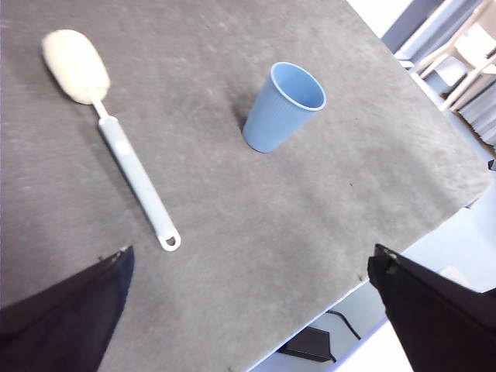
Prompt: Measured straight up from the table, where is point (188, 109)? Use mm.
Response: 0

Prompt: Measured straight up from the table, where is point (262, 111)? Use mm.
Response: 59

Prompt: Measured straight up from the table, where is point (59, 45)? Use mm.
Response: 43

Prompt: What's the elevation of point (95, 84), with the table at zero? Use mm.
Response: 27

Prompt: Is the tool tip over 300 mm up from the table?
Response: No

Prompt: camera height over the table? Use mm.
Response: 327

